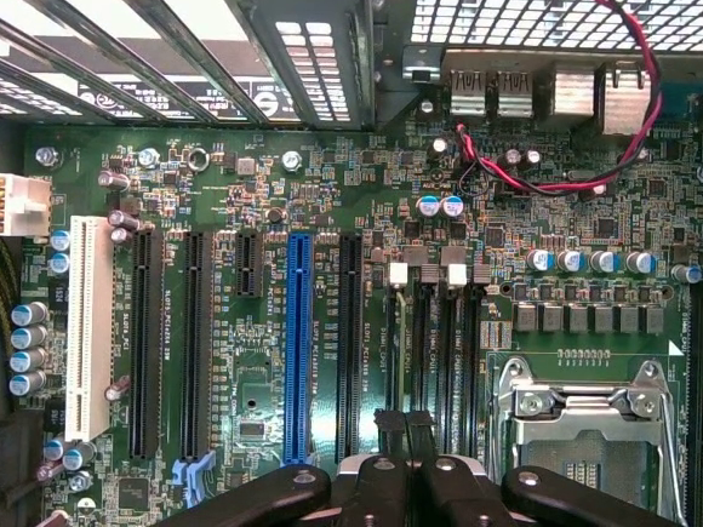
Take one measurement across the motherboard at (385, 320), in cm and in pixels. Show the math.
Physical span: about 26.6 cm
Endpoints: (44, 326), (690, 316)
Span in the image = sqrt((690 - 44)^2 + (326 - 316)^2) = 646 px
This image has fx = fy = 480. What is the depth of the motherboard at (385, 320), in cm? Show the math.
Distance from the camera = focal length * physical span / span in the image = 480 * 26.6 / 646 = 19.8 cm
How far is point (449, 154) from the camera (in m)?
0.20
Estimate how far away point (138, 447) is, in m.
0.19
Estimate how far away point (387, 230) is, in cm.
19.6
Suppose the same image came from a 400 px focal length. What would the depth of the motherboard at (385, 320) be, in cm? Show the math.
Distance from the camera = focal length * physical span / span in the image = 400 * 26.6 / 646 = 16.5 cm
